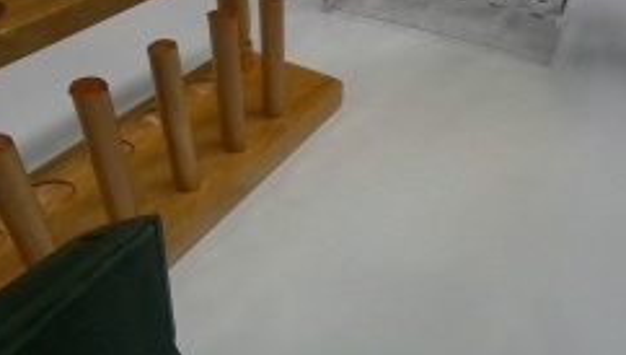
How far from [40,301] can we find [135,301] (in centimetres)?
1.5

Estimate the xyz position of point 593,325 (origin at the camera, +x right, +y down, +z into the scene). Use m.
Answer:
(0.101, 0.053, 0.188)

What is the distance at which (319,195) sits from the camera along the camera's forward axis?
0.804 ft

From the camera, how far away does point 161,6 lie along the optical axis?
0.385 m

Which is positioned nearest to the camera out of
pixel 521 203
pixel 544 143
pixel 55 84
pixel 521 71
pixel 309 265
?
pixel 309 265

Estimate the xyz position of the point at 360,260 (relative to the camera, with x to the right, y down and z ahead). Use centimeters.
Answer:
(1.9, 3.2, 21.6)

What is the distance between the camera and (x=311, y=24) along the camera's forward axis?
0.373 meters

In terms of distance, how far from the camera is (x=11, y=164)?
0.151m

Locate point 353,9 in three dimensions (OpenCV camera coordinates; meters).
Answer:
(0.028, -0.111, 0.380)

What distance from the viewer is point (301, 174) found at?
255 millimetres

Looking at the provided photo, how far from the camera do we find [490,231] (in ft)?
0.744

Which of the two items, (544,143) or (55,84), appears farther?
(55,84)

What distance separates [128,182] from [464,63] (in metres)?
0.223

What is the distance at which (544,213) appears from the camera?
235mm

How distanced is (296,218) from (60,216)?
0.085m

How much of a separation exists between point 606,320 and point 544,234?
0.149 ft

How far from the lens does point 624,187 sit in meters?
0.247

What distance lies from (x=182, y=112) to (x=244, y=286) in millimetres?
64

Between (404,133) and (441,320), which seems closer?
(441,320)

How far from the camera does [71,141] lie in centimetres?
27.5

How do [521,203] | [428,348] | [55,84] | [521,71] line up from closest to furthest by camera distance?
[428,348]
[521,203]
[55,84]
[521,71]

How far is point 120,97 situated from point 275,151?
0.098 metres
